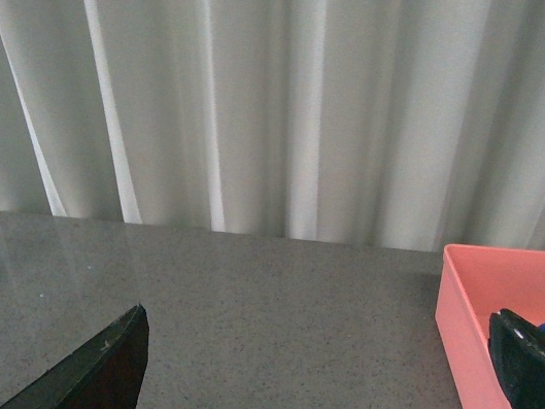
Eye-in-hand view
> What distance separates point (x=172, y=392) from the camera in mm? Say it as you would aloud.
Four hundred twenty-six millimetres
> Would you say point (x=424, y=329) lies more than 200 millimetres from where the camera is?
Yes
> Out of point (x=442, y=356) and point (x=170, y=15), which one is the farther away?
Point (x=170, y=15)
